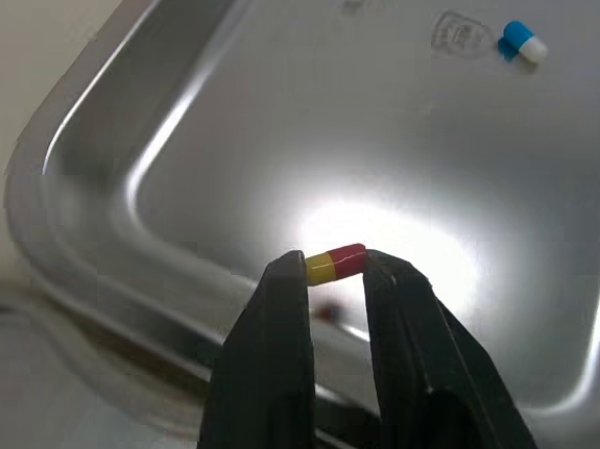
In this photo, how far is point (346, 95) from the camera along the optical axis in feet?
0.529

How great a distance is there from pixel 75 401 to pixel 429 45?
7.13 inches

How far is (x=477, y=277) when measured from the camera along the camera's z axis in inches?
5.21

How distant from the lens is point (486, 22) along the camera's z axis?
0.172 meters

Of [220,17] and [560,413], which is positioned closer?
[560,413]

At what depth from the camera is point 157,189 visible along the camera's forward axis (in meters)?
0.146

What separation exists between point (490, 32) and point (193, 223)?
0.143 metres

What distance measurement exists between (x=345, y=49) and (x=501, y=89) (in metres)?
0.064

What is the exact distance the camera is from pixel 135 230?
14.1cm

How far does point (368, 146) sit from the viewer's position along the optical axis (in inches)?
5.96

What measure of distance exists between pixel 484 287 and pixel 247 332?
9.1cm

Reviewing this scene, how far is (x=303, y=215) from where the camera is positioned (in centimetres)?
14.1

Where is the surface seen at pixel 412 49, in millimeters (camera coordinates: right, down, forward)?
(47, -72, 168)

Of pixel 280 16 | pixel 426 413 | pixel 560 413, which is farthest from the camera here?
pixel 280 16

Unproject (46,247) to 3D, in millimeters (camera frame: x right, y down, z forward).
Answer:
(-71, 6, 115)

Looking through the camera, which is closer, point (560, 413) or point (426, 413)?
point (426, 413)

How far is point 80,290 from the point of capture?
4.43 inches

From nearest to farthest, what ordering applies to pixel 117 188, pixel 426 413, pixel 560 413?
pixel 426 413 < pixel 560 413 < pixel 117 188

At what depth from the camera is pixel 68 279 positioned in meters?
0.113

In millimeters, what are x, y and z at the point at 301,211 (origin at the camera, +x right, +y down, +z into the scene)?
(1, -4, 141)

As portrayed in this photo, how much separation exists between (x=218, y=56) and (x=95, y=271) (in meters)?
0.099

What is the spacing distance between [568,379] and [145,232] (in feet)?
0.459

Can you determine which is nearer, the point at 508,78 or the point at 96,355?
the point at 96,355
